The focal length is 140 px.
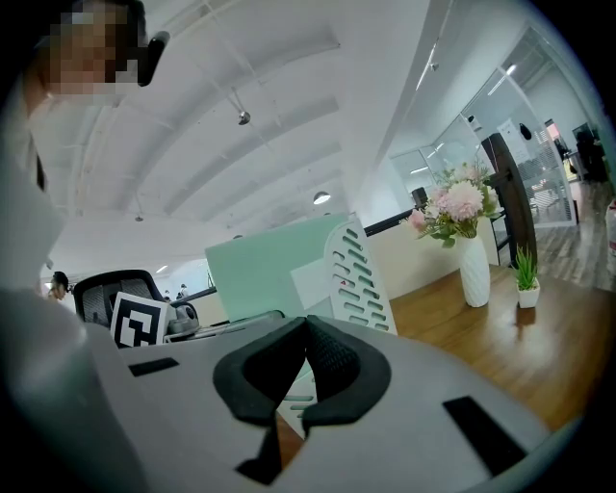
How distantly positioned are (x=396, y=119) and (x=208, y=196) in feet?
14.952

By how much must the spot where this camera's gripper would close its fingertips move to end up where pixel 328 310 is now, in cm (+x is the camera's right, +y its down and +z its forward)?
(3.9, 4.6, 9.8)

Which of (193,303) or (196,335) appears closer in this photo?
(196,335)

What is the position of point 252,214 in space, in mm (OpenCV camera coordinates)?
(-2115, -1162, 5370)

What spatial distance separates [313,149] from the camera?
11.264 ft

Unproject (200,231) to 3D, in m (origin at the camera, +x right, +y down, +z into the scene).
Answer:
(-3.787, -0.451, 4.490)

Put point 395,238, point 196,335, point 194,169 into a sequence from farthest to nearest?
point 194,169 > point 395,238 > point 196,335

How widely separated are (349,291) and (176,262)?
6769mm

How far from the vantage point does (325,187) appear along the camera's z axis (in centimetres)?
531.3

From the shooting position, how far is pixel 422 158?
2637 millimetres

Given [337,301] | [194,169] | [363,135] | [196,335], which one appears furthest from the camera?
[194,169]

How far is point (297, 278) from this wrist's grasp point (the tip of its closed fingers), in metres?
0.095

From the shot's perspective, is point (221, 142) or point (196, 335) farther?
point (221, 142)

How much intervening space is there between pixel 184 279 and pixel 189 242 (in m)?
1.982

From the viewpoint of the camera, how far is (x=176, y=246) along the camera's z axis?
422.8cm

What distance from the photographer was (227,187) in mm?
3612

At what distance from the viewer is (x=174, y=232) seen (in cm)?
384.5

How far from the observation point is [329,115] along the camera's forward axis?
8.176ft

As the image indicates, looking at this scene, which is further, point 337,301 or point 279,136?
point 279,136

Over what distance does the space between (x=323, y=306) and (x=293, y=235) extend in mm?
115

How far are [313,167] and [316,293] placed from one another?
4.612m

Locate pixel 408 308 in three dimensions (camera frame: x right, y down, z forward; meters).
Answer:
(0.308, 0.196, 0.371)

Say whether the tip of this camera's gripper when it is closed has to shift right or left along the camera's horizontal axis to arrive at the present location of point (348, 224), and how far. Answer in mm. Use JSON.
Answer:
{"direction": "right", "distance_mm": 80}

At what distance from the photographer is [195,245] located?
4707mm

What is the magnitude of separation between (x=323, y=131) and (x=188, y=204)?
13.656ft

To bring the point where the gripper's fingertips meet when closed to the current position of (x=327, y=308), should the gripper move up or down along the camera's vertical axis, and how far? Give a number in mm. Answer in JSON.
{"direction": "down", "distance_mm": 43}

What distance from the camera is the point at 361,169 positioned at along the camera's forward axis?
121.84 inches
